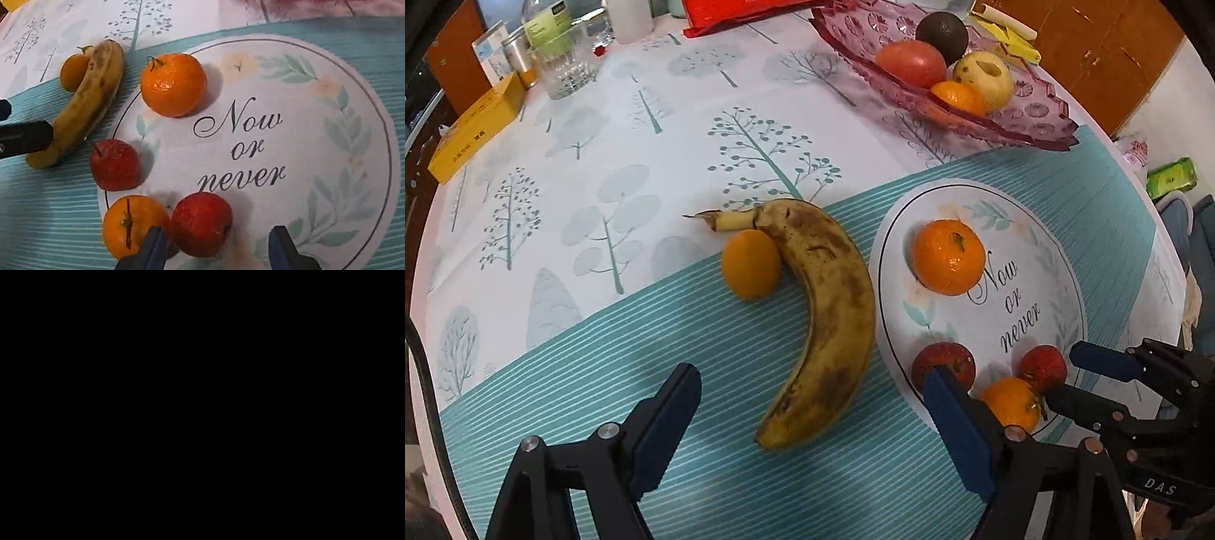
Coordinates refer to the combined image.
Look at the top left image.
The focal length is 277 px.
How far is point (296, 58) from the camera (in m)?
0.192
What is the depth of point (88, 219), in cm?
17.7
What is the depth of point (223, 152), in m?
0.174
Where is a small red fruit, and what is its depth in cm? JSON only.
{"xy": [201, 222], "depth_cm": 12.6}
